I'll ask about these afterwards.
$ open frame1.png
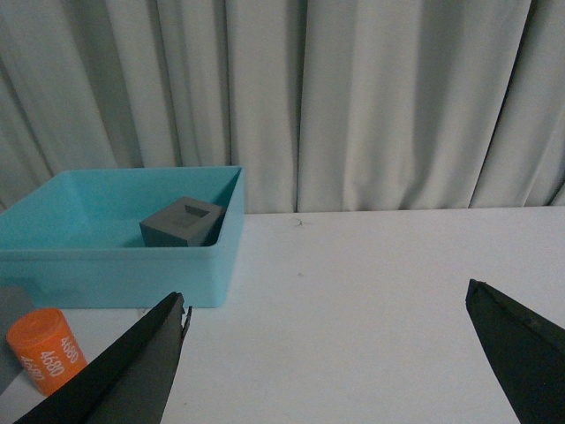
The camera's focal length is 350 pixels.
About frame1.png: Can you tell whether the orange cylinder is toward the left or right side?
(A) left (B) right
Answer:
(A)
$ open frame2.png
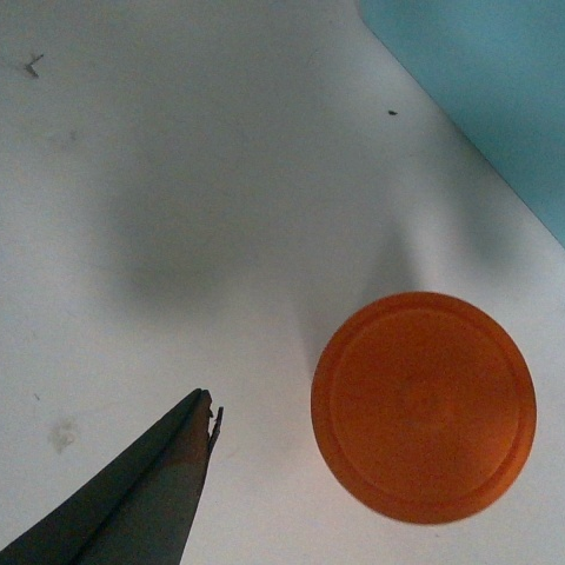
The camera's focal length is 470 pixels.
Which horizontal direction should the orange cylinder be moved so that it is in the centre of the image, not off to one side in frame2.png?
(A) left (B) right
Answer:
(A)
